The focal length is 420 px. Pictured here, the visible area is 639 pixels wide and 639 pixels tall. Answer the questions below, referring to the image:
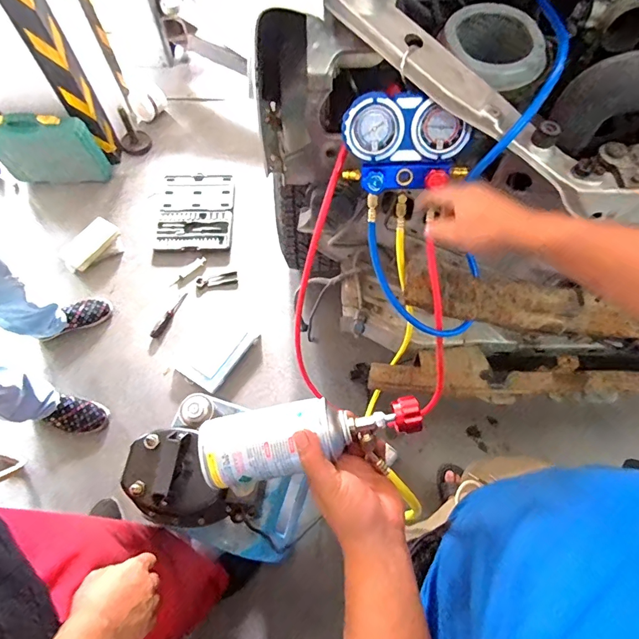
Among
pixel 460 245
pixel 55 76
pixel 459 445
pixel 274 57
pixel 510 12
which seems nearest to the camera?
pixel 460 245

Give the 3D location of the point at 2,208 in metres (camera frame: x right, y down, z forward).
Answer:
(-1.422, -0.498, 1.889)

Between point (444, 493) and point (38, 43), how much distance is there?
77.74 inches

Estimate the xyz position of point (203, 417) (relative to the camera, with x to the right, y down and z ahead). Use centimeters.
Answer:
(-21.6, 18.3, 78.4)

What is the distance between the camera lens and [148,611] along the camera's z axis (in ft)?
1.65

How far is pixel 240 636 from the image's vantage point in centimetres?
120.7

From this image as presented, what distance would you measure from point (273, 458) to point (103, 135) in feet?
6.13

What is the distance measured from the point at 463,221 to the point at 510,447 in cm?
114.2

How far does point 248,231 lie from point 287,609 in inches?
51.44

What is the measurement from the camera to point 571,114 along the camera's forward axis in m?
0.65

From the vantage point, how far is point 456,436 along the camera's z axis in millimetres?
1364

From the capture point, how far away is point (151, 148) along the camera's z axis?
6.442 ft

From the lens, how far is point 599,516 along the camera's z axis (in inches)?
11.36

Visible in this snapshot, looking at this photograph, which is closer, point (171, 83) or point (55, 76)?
point (55, 76)

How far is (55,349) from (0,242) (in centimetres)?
62.0

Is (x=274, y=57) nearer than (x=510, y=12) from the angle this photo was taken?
No

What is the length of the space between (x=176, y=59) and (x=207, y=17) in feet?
1.33

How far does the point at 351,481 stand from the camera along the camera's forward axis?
0.36m

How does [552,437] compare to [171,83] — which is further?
[171,83]

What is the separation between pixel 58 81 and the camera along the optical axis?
1.52 metres

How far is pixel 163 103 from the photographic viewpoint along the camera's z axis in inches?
80.43

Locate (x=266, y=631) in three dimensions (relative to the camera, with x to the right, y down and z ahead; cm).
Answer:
(-15.4, 90.9, 122.7)

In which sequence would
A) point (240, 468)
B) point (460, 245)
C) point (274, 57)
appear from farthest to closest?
point (274, 57)
point (460, 245)
point (240, 468)
